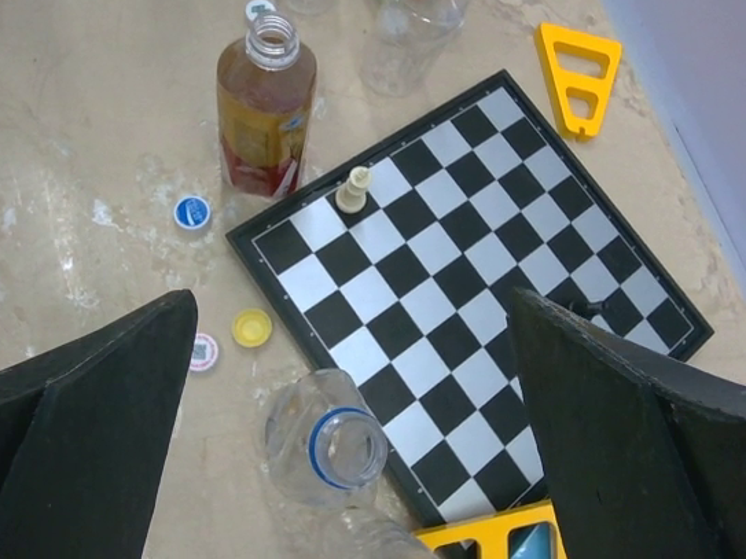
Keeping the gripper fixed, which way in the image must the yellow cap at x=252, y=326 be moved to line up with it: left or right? right
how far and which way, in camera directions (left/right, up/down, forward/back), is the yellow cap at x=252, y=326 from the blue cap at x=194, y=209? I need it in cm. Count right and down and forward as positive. [4.9, 9.3, -0.9]
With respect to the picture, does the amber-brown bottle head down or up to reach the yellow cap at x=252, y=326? down
